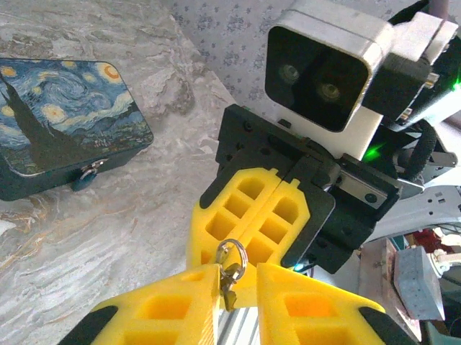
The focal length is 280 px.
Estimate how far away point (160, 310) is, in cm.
7.3
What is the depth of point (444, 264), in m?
1.265
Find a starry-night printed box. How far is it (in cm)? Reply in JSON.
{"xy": [70, 115], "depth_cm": 31.2}
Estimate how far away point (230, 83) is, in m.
0.807
